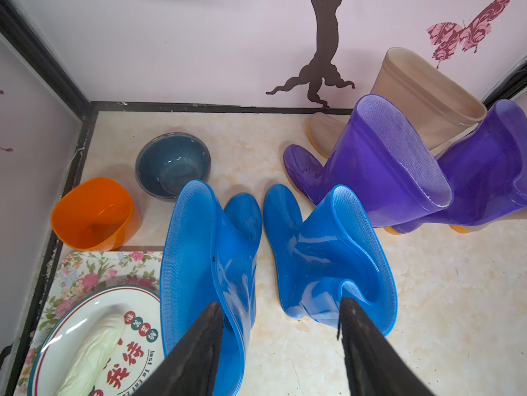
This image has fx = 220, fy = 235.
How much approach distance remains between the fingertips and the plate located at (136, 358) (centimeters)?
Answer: Approximately 14.1 cm
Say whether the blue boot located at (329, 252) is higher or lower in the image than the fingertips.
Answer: Higher
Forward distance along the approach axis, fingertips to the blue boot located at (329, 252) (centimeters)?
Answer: Approximately 13.7 cm
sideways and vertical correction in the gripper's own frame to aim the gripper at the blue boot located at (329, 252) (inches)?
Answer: Right: 2.4 in and down: 3.5 in
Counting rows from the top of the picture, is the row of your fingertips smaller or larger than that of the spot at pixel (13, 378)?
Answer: Smaller
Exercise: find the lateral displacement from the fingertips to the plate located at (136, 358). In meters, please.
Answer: Left: 0.229 m
